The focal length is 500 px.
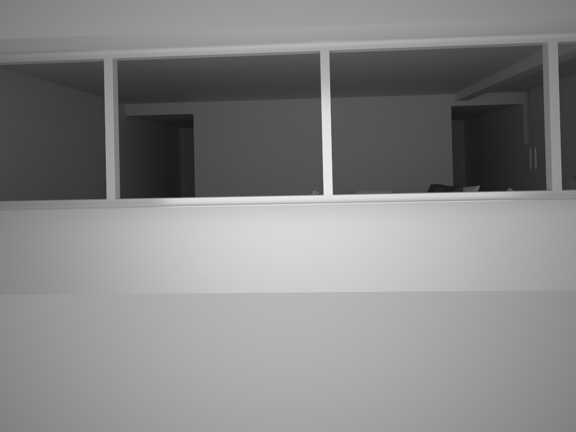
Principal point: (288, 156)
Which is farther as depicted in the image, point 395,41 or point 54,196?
point 54,196

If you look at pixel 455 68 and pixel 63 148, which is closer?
pixel 455 68

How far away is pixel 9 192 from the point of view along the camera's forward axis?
6312mm

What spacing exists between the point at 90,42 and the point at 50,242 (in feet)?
6.48

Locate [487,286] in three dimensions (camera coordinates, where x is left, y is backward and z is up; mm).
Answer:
(-1841, -4561, -1197)

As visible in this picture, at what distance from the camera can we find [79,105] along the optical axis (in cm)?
821

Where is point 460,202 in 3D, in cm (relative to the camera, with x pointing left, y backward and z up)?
(-160, -458, -42)

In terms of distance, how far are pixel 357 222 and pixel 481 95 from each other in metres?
6.38

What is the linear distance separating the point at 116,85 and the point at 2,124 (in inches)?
103

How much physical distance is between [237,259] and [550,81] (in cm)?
321

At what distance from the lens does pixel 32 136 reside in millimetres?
6841

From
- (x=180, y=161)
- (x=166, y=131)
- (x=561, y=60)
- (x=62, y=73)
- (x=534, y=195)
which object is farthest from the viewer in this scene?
(x=180, y=161)

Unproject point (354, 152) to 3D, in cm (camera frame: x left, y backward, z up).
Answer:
(-134, -998, 9)

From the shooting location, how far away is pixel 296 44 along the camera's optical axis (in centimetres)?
435

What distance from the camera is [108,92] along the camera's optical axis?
14.6 ft

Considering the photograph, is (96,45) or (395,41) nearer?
(395,41)

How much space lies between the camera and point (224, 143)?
33.3 feet

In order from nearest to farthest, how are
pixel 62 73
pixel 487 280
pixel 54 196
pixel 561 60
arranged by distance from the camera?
pixel 487 280, pixel 561 60, pixel 62 73, pixel 54 196

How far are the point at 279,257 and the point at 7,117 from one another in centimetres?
411

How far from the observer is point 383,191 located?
8.47 metres

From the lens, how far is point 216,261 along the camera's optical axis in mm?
4711

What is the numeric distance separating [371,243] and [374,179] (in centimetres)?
542

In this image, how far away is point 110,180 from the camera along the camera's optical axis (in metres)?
4.46
